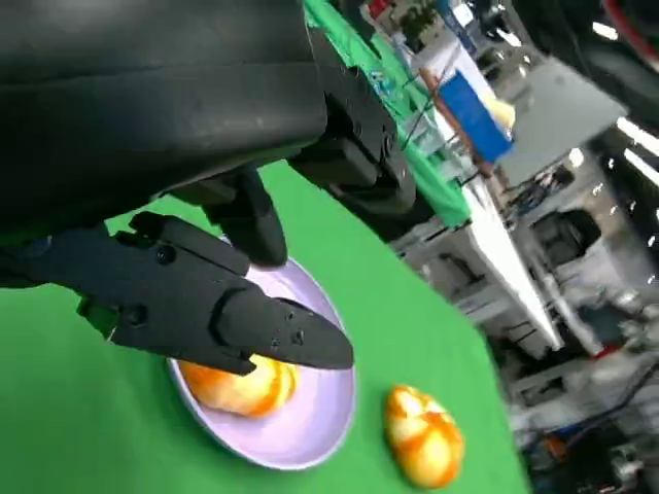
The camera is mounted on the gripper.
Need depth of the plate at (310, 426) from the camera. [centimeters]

33.7 cm

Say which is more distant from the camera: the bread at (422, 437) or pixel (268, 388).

The bread at (422, 437)

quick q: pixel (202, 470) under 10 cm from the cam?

No

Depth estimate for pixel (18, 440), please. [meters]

0.195 m

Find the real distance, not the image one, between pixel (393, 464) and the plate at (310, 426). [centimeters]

12.3 cm

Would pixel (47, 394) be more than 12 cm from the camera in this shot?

Yes

